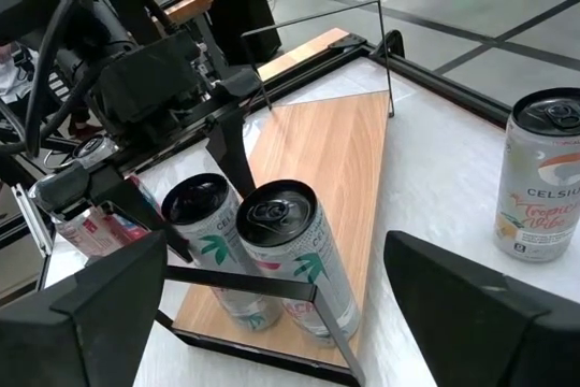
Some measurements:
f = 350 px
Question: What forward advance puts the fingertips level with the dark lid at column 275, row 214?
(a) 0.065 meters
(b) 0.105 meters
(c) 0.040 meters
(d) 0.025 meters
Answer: b

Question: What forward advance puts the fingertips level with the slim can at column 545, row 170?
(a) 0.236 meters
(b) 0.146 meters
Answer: b

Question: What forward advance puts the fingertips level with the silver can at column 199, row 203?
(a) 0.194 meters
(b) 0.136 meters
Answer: b

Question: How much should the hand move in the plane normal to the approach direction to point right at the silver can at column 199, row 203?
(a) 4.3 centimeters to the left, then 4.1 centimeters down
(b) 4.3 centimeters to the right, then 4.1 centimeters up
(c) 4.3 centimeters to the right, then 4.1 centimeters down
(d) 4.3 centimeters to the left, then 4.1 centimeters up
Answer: a

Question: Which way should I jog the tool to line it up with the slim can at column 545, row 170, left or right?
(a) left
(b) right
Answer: b

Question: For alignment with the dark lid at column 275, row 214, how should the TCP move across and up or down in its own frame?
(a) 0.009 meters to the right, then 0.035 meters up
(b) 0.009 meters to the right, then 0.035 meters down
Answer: b

